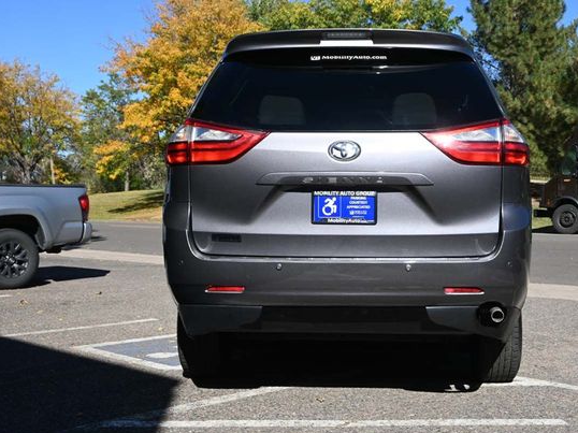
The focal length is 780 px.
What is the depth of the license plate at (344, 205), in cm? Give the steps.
Edge pixels: (311, 207), (376, 207)
Physical size ≈ 30.8 cm
Size in the image = 376 - 311 = 65 px
Distance from the camera = focal length * physical size / size in the image = 780 * 30.8 / 65 = 369.6 cm
